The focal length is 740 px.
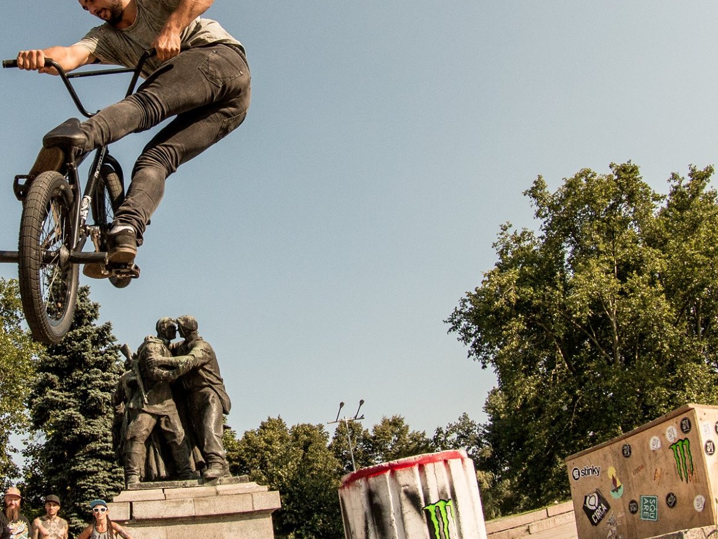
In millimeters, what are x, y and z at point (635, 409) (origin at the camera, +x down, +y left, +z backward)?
(5106, -10089, -26467)

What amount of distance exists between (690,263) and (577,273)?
4211mm

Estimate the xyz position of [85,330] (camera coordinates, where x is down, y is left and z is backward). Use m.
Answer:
(2.54, 11.16, -30.45)

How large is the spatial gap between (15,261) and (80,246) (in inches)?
27.1

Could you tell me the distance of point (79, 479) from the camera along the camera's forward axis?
28229mm

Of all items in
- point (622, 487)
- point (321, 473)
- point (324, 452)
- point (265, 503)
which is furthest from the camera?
point (324, 452)

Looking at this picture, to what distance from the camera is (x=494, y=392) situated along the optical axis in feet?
109

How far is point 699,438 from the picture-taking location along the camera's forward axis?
10.7 ft

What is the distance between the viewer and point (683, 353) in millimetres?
27238

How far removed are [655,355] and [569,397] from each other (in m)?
3.69

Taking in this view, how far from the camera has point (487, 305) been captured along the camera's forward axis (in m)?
30.6

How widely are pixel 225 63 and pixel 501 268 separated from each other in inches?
1164

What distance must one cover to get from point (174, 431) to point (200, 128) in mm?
6664

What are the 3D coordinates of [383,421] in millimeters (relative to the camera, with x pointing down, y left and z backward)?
(13567, -2191, -64999)

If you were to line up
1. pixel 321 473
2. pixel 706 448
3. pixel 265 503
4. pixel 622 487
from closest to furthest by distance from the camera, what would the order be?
pixel 706 448
pixel 622 487
pixel 265 503
pixel 321 473

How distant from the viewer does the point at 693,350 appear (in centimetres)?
2719

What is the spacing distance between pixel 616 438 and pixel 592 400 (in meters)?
25.5

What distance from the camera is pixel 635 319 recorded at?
91.9 ft

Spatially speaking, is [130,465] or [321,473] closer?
[130,465]

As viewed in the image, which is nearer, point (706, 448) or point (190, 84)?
point (706, 448)

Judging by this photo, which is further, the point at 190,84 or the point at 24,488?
the point at 24,488

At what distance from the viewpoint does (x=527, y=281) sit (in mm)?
31335

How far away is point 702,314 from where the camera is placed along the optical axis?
2859 cm
